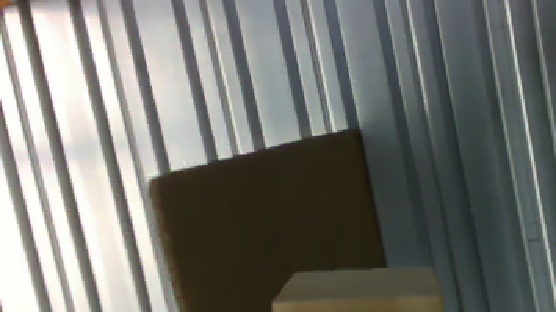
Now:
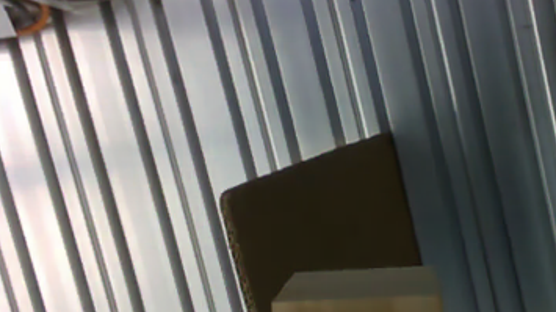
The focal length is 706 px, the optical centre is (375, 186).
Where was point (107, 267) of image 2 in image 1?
[62, 256]
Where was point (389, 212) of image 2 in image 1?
[351, 210]
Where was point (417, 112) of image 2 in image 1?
[386, 108]
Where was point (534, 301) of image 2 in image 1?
[501, 308]
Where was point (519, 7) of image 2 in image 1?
[495, 5]
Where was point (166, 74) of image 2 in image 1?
[130, 60]
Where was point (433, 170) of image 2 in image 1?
[401, 169]
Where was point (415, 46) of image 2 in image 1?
[387, 41]
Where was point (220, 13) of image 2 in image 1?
out of view
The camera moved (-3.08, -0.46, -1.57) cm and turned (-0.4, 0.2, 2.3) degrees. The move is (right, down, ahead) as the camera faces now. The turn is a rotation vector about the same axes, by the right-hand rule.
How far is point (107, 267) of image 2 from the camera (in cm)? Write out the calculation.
Match in image 1: (62, 256)
Lens distortion: small
Without the rotation = (62, 256) rotated by (0.4, -0.2, -2.3) degrees = (62, 264)
Shift in x = 62 − 107 = -45 px
Pixels from centre = 62 − 375 = -313 px
Depth = (focal length × move right − pixels from centre × move ahead) / shift = (706 × (-3.08) − (-313) × (-1.57)) / (-45) = (-2174.48 − 491.41) / (-45) = -2665.89 / (-45) = 59.2 cm
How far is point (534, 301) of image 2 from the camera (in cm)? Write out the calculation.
Match in image 1: (501, 308)
Lens distortion: small
Without the rotation = (501, 308) rotated by (0.4, -0.2, -2.3) degrees = (503, 298)
Shift in x = 503 − 534 = -31 px
Pixels from centre = 503 − 375 = 128 px
Depth = (focal length × move right − pixels from centre × move ahead) / shift = (706 × (-3.08) − 128 × (-1.57)) / (-31) = (-2174.48 − (-200.96)) / (-31) = -1973.52 / (-31) = 63.7 cm
